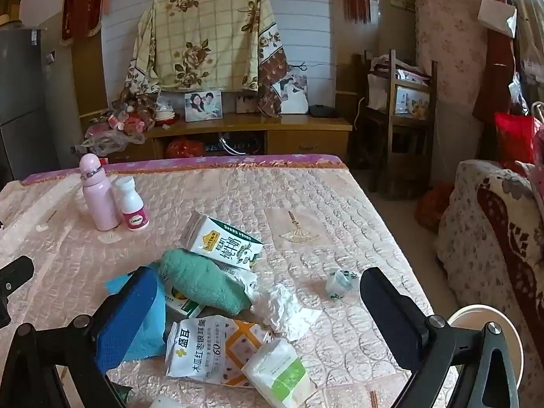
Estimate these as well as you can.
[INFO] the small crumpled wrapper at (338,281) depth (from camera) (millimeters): 298
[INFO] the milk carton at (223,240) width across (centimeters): 5
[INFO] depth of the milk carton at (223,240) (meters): 0.30
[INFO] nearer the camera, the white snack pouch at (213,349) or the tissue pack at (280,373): tissue pack
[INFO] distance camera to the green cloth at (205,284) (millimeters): 262
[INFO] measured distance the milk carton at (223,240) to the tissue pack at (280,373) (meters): 0.18
